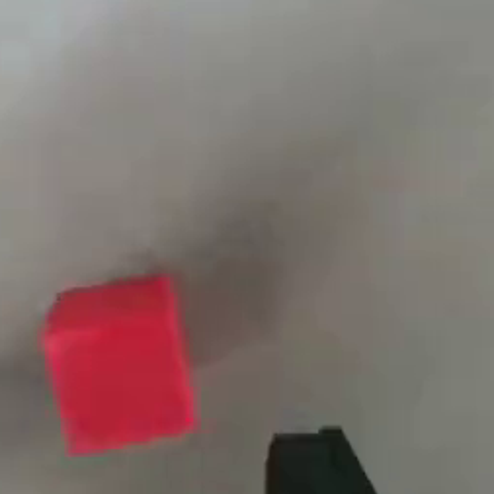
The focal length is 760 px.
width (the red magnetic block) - 3.7 centimetres
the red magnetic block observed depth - 19.4 centimetres
